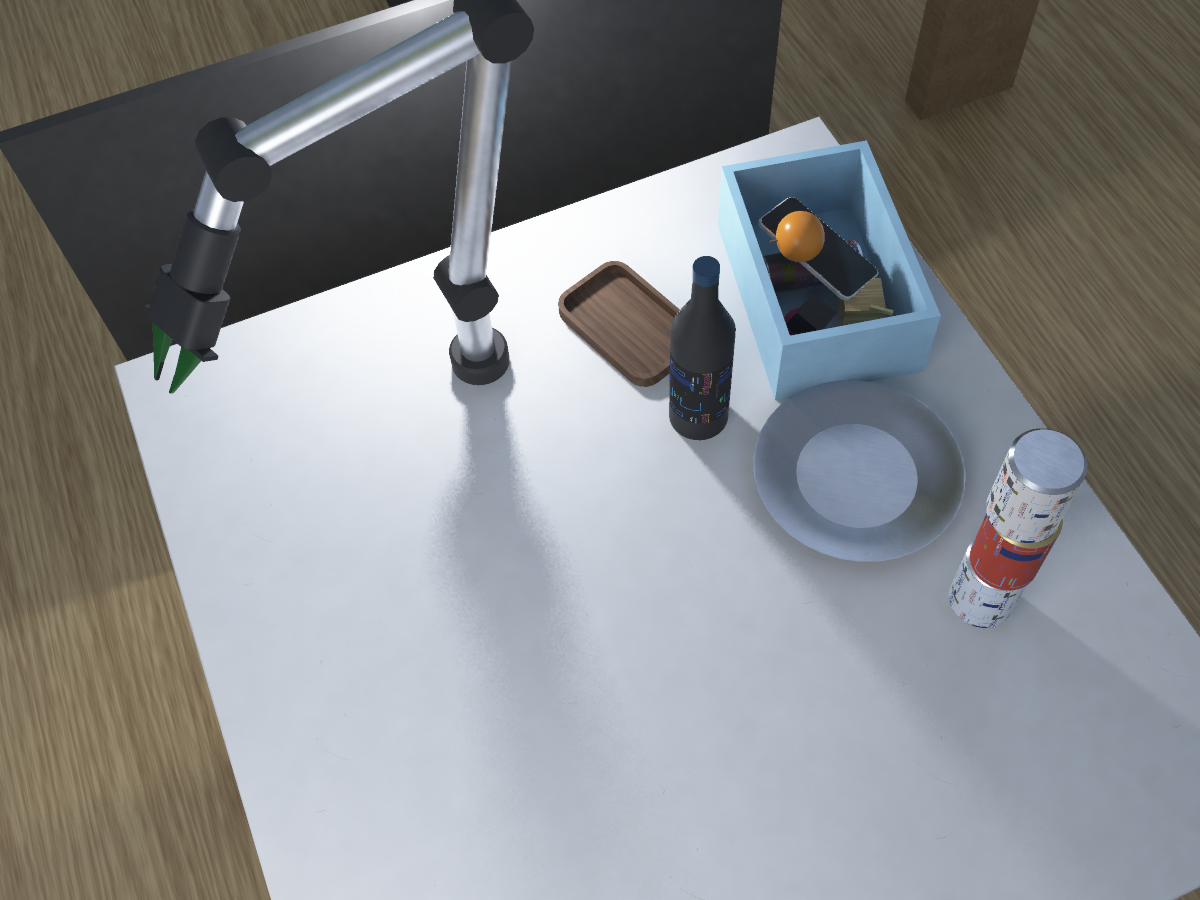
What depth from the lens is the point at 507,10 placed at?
1271 millimetres

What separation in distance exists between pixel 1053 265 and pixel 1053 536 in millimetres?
1637

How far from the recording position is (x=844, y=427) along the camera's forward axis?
167.2cm

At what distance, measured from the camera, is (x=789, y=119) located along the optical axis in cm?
307.0

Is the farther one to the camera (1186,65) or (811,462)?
(1186,65)

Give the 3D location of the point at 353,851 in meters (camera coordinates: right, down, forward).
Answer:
(-0.266, 0.433, 1.423)

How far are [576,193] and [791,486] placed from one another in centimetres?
72.0

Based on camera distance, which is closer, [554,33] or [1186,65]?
[554,33]

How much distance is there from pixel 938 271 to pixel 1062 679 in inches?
58.76

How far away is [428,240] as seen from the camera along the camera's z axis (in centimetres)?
205.8

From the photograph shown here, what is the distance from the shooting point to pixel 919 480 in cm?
162.8

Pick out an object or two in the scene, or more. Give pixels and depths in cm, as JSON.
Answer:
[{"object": "can", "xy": [1036, 485], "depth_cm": 125.0}, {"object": "phone", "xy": [833, 255], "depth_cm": 173.3}]

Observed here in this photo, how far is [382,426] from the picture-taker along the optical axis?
5.585ft

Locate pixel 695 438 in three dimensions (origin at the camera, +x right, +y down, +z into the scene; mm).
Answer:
(121, -15, 1671)

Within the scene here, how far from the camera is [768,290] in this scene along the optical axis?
164.3 centimetres

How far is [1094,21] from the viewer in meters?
3.202

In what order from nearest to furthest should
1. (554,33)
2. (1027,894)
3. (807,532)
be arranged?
1. (1027,894)
2. (807,532)
3. (554,33)

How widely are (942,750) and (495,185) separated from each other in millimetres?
799
